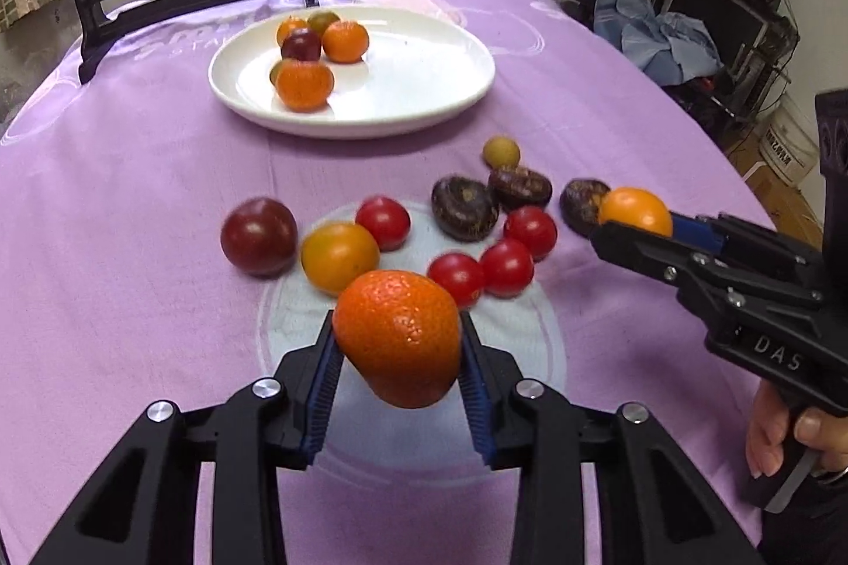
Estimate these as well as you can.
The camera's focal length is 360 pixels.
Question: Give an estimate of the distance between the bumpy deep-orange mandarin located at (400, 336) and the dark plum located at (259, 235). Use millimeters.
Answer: 106

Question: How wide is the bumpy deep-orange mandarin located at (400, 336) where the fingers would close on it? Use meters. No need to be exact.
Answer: 0.03

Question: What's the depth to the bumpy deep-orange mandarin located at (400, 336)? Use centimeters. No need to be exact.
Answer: 9

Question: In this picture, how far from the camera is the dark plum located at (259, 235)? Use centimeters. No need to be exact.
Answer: 17

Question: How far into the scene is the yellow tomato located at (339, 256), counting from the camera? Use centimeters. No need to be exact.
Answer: 16

